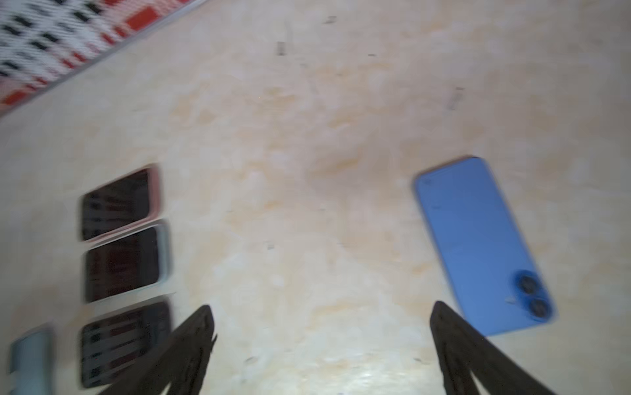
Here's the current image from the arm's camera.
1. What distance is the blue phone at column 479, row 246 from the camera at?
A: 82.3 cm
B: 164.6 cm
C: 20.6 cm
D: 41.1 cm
C
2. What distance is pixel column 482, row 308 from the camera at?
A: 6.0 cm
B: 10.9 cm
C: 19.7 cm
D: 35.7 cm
C
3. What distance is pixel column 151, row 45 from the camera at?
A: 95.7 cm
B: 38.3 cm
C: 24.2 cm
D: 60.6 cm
B
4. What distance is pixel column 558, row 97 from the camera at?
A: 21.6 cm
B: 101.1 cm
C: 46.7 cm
A
